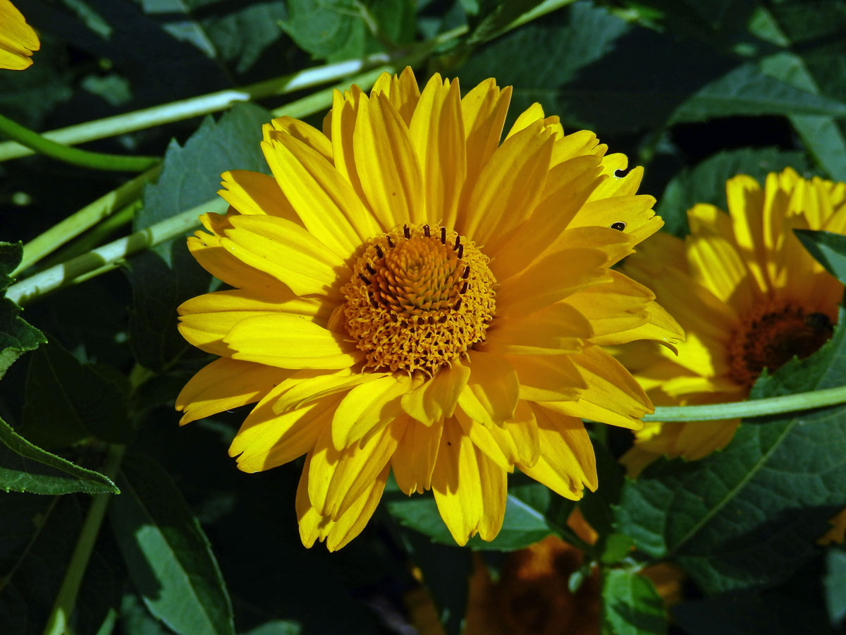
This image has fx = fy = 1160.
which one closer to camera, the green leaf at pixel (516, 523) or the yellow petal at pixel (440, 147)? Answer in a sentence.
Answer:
It's the yellow petal.
